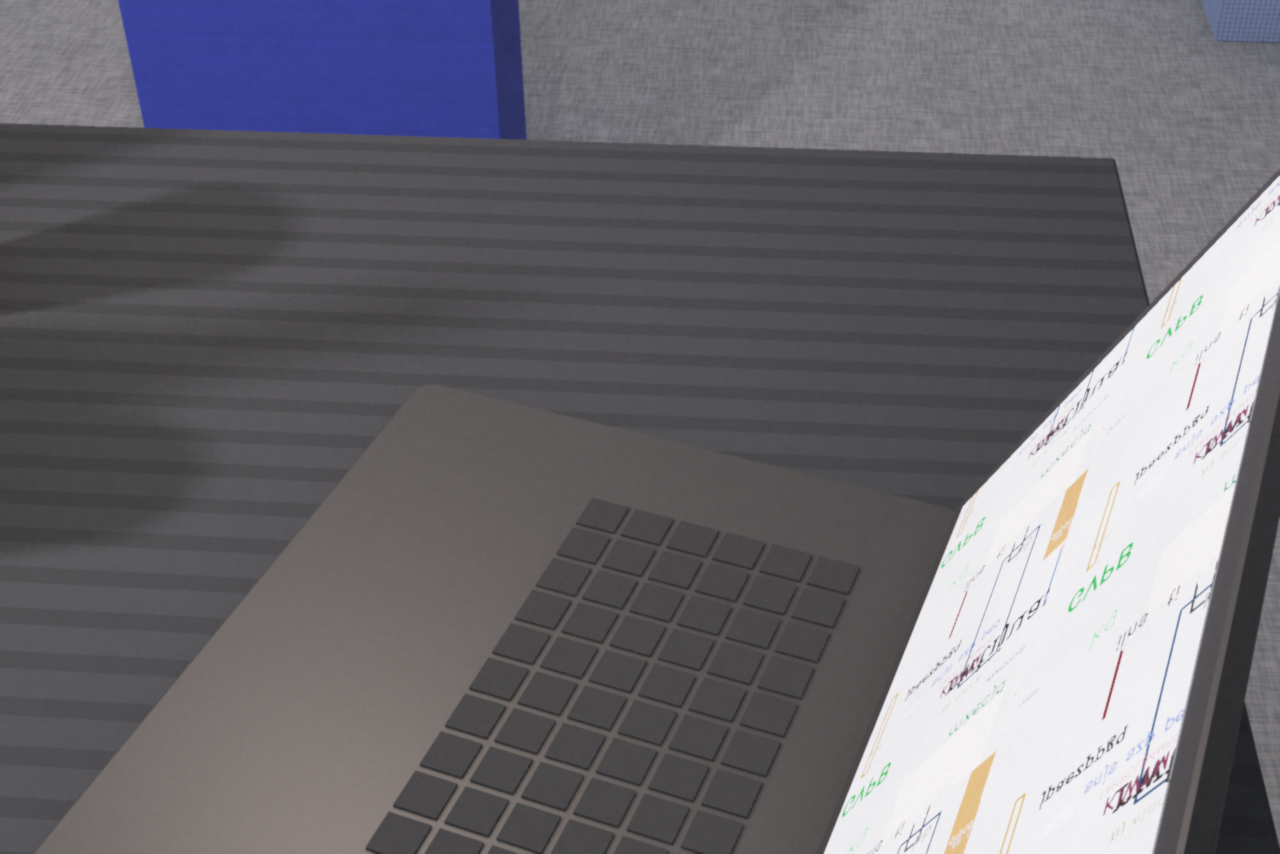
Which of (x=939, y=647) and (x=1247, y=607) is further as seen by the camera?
(x=939, y=647)

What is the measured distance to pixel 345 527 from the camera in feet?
2.33

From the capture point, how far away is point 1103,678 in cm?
43.6

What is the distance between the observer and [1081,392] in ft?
2.10

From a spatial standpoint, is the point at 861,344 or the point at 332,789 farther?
the point at 861,344

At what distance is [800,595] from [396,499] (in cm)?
16.8

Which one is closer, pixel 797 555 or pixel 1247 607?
pixel 1247 607

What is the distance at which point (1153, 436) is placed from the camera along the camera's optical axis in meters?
0.52

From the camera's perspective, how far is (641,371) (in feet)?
2.66

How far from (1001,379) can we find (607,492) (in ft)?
0.64

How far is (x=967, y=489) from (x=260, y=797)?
0.31m

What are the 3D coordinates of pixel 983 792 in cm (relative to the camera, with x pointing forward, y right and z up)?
(46.5, 8.8, -9.4)

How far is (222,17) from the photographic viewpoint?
2.12m

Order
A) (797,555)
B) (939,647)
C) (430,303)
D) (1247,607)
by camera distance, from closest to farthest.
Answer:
(1247,607)
(939,647)
(797,555)
(430,303)

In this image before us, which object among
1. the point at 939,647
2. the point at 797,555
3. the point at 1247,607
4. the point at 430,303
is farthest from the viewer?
the point at 430,303

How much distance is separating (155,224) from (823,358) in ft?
1.15

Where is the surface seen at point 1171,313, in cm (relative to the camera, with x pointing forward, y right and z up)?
(59.3, 17.4, 3.7)

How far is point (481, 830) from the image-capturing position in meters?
0.59

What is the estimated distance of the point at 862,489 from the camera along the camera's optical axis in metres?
0.72

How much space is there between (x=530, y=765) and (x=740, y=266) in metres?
0.34

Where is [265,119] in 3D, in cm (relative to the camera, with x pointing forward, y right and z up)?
(220.4, -45.7, 37.5)

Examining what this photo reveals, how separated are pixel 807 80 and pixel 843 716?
2.36 metres

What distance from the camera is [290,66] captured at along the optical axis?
7.073 feet
